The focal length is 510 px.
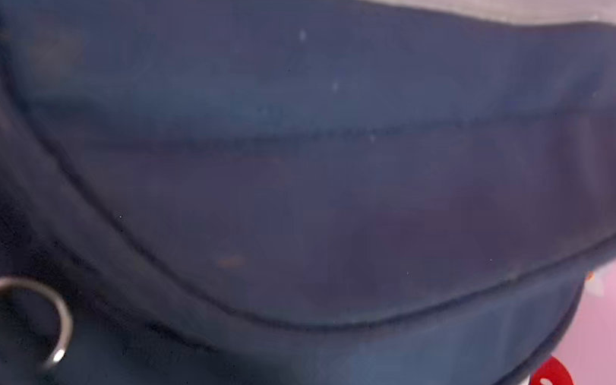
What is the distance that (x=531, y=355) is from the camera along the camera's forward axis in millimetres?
133

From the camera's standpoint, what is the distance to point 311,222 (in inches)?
2.86

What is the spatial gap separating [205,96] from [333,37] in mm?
22

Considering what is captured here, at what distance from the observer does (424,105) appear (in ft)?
0.288

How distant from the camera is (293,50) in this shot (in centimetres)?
7.1

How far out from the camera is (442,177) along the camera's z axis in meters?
0.088

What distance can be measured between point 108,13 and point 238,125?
1.9cm

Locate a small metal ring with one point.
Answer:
[24,315]

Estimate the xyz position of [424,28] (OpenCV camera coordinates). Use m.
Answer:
(0.018, -0.024, 0.087)

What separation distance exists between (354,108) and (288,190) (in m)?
0.017

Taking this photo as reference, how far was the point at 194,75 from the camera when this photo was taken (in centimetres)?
6.3

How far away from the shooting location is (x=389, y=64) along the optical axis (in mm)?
82

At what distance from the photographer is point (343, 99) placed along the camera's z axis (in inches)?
3.06

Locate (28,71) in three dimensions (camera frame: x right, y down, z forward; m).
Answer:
(-0.029, -0.011, 0.054)
